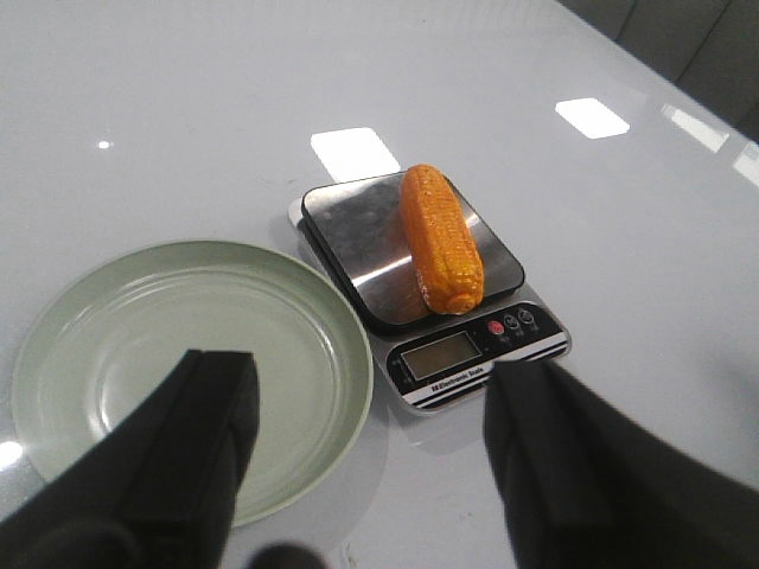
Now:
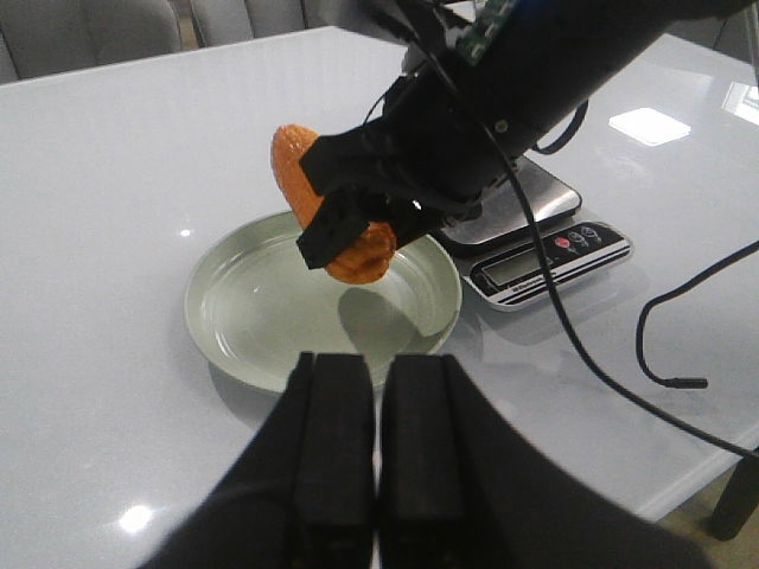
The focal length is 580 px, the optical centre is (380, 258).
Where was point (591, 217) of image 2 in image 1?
[531, 296]
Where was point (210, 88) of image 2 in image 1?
[118, 37]
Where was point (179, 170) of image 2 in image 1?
[56, 147]
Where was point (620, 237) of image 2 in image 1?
[559, 328]
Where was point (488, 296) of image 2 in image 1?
[402, 395]
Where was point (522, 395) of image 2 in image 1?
[422, 527]
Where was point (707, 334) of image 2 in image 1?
hidden
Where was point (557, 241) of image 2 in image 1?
[491, 325]
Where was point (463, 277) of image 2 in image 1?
[377, 362]
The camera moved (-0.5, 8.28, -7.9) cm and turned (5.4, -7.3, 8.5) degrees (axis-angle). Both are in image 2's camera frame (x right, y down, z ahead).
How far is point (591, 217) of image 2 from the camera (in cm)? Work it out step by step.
Match in image 1: (531, 296)
Lens distortion: small
Without the rotation = (531, 296) rotated by (-5.4, 7.3, -8.5) degrees = (623, 324)
Parallax in y = 324 − 217 = 107 px
Pixels from centre = 324 − 258 = 66 px
Depth = (focal length × move down − pixels from centre × move ahead) / parallax = (580 × 8.28 − 66 × (-7.9)) / 107 = (4802.4 − (-521.4)) / 107 = 5323.8 / 107 = 49.8 cm
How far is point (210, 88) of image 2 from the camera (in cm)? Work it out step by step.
Match in image 1: (118, 37)
Lens distortion: small
Without the rotation = (118, 37) rotated by (-5.4, 7.3, -8.5) degrees = (185, 139)
Parallax in y = 139 − 88 = 51 px
Pixels from centre = 139 − 258 = -119 px
Depth = (focal length × move down − pixels from centre × move ahead) / parallax = (580 × 8.28 − (-119) × (-7.9)) / 51 = (4802.4 − 940.1) / 51 = 3862.3 / 51 = 75.7 cm
